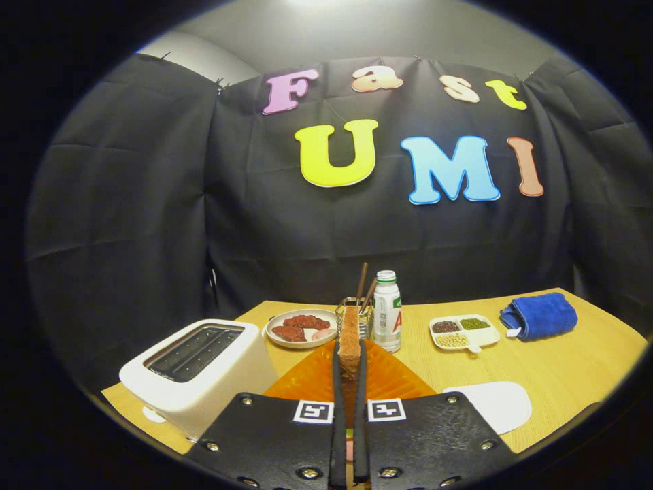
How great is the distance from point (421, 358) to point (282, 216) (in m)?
0.701

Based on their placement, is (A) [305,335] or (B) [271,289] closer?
(A) [305,335]

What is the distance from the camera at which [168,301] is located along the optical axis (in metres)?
0.716

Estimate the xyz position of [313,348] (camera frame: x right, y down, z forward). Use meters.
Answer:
(-0.038, 0.287, 0.487)

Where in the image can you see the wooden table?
(563,367)

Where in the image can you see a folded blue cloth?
(539,315)

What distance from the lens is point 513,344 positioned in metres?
0.316

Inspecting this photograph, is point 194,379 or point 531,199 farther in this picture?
point 531,199

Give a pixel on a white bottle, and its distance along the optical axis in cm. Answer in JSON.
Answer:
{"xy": [386, 312], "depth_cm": 40.7}

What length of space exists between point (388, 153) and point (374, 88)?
40.6 centimetres

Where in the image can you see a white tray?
(495,405)

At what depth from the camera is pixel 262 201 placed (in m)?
0.845

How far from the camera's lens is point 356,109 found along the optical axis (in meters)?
0.751

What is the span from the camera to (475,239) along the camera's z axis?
66.7cm

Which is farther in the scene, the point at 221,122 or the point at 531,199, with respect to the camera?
the point at 221,122

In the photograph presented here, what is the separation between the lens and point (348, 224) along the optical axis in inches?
30.55

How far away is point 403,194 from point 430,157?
0.658 feet

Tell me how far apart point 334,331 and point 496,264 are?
0.646 metres

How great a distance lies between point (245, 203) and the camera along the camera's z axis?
861mm

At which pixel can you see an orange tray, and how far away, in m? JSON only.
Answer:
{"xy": [311, 381], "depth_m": 0.086}

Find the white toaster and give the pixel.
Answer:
(199, 371)

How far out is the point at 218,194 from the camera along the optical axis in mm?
893

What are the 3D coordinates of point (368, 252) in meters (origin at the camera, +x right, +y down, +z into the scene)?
(0.145, 0.031, 0.767)
